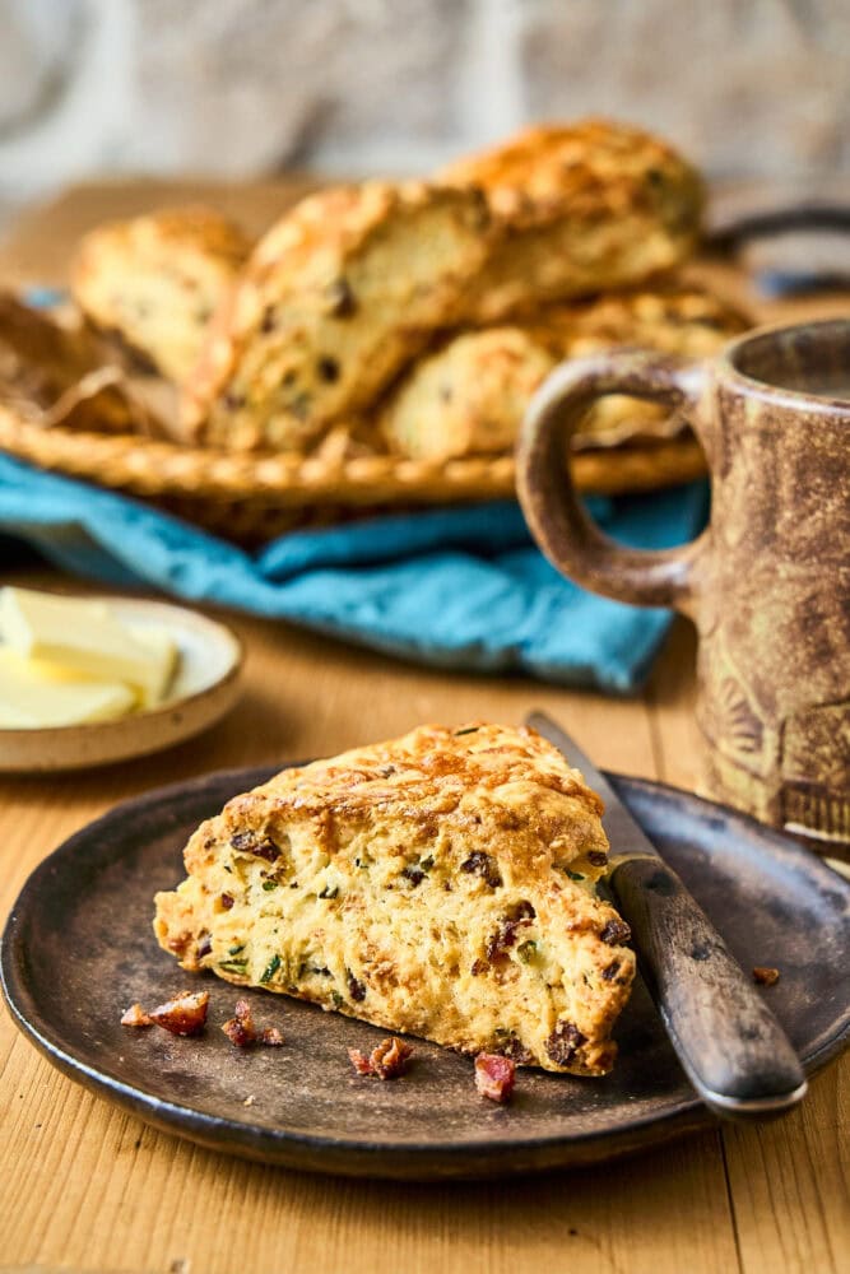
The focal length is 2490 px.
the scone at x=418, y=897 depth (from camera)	0.575 meters
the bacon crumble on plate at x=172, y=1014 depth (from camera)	0.568 meters
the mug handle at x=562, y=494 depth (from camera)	0.717 meters
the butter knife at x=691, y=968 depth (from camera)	0.539 meters
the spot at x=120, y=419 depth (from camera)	0.930 meters
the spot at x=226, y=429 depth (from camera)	0.901 meters
